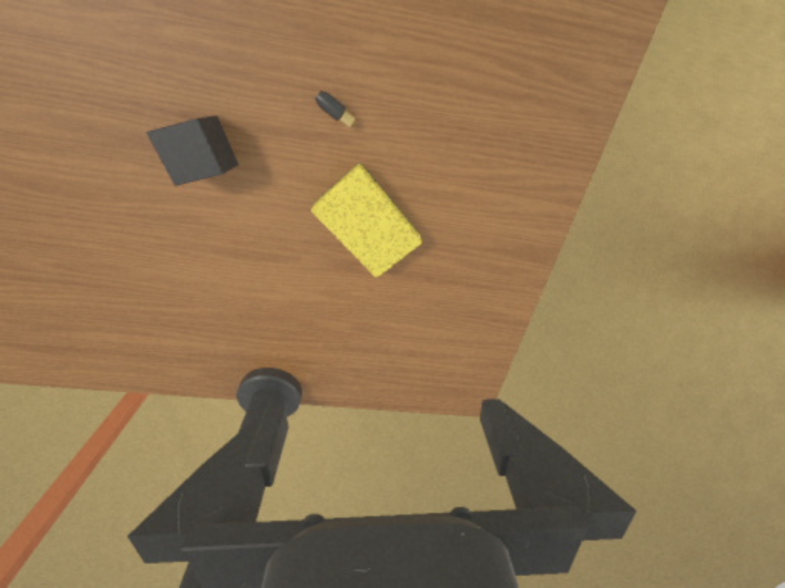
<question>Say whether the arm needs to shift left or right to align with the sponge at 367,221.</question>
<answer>left</answer>
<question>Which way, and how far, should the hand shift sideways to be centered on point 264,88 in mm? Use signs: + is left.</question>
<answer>+105</answer>
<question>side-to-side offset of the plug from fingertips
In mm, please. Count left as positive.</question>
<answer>+39</answer>
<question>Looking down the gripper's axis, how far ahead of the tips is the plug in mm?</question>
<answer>272</answer>
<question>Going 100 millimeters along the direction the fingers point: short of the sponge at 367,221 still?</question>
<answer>Yep.</answer>
